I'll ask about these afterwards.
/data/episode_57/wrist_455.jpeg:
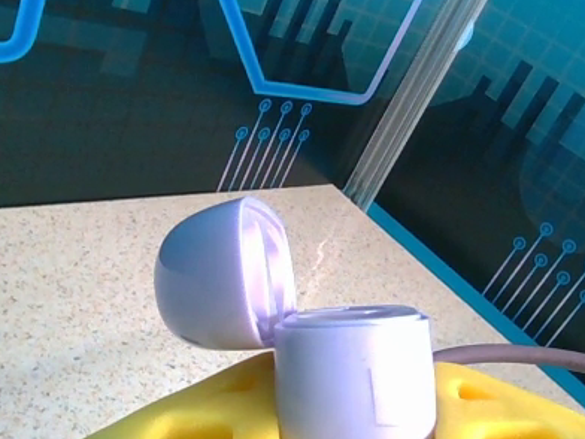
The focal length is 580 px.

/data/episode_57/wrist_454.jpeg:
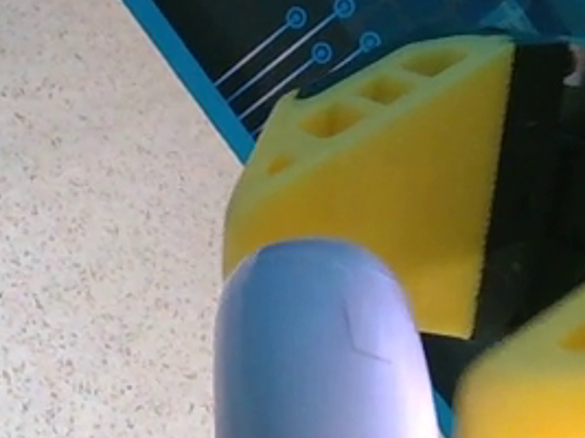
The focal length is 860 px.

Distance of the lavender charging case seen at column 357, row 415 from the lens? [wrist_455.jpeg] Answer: 6.6 cm
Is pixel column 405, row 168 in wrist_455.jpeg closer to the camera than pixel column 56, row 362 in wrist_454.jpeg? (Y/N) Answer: N
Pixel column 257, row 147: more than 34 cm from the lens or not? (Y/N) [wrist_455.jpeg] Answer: Y
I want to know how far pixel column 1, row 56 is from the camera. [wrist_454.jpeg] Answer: 52.2 cm
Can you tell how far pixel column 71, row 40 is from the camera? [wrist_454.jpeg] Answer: 59.6 cm
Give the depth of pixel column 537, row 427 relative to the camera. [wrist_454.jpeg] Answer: 8.4 cm
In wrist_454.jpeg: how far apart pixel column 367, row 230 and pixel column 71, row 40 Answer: 50.2 cm
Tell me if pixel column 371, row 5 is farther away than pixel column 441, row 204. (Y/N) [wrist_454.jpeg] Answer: Y
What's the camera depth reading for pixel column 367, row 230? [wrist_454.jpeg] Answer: 13.8 cm
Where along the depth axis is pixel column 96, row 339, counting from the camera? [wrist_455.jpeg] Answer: 47.6 cm
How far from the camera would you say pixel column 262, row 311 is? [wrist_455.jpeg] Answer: 8.3 cm
